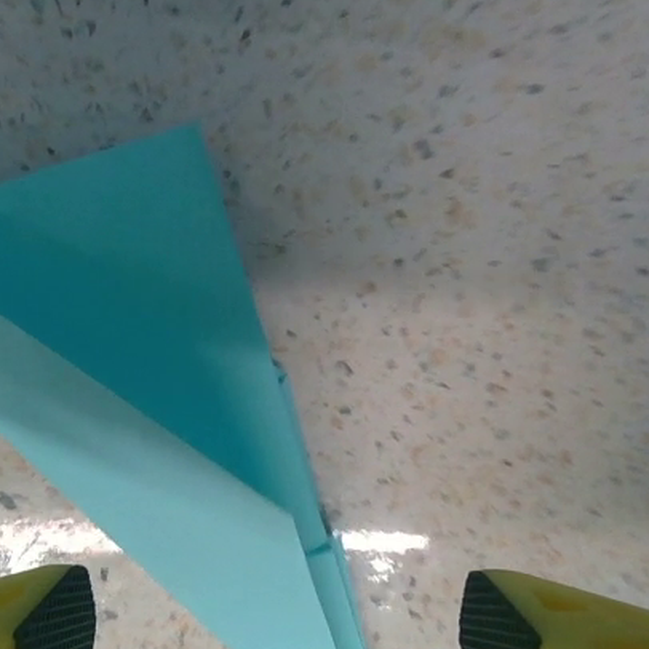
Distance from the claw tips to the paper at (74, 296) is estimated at 0.077 m.
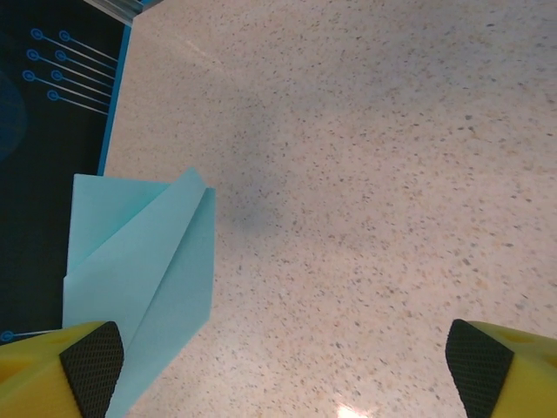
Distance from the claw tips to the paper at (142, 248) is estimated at 0.134 m.
